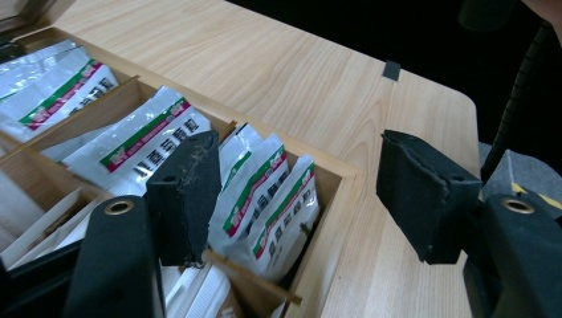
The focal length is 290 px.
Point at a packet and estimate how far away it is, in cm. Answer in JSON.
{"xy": [118, 160], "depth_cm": 13.6}
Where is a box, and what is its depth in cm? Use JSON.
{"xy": [301, 292], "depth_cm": 11.0}
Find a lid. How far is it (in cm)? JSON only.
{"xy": [25, 15], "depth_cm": 16.8}
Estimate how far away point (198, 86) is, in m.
0.30
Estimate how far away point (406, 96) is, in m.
0.35
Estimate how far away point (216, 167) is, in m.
0.11
